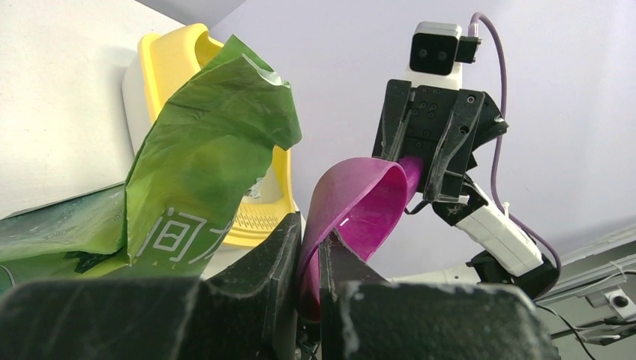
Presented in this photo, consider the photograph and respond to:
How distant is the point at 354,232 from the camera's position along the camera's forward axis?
180mm

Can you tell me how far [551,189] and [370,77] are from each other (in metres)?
0.483

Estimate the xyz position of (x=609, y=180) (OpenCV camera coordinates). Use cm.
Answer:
(58.8, -0.7, 65.8)

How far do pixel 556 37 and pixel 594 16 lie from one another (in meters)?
0.068

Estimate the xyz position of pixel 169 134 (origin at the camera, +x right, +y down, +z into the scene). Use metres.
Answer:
(-0.066, -0.021, 0.140)

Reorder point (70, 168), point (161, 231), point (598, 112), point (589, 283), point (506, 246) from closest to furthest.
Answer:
point (161, 231)
point (70, 168)
point (506, 246)
point (598, 112)
point (589, 283)

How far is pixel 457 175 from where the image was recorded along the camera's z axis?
0.278 meters

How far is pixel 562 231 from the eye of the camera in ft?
2.287

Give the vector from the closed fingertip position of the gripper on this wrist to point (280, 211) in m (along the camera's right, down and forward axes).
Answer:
(-0.069, 0.033, 0.424)

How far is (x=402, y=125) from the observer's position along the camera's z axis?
292 millimetres

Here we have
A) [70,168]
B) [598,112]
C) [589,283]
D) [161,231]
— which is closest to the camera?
[161,231]

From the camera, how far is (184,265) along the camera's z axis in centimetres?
23.7

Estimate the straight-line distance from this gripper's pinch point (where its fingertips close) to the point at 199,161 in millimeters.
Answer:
84

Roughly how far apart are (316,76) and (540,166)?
0.571m

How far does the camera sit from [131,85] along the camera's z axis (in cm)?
47.1

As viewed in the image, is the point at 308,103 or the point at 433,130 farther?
the point at 308,103

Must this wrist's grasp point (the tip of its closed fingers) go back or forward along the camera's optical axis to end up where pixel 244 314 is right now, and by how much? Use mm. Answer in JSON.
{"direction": "back", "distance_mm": 104}

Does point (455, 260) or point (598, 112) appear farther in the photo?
point (455, 260)

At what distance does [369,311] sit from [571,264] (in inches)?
35.57

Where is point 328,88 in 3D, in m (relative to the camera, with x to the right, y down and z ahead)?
(0.016, -0.250, 0.858)

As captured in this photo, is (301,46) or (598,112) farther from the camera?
(301,46)

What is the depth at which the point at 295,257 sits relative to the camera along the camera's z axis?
0.345 ft

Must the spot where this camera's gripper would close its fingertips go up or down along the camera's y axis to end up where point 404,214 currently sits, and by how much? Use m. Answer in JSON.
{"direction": "down", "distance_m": 0.063}

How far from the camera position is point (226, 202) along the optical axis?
0.750 ft

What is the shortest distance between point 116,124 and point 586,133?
86.1cm

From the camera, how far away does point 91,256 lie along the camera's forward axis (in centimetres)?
15.2
